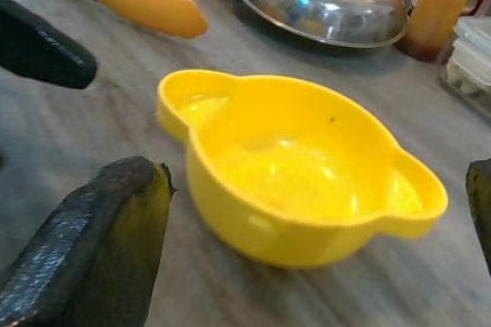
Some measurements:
Relative to the camera, the bowl sits at a depth of 25.5 centimeters.
Width-wise, the bowl comes in at 11.7 centimeters.
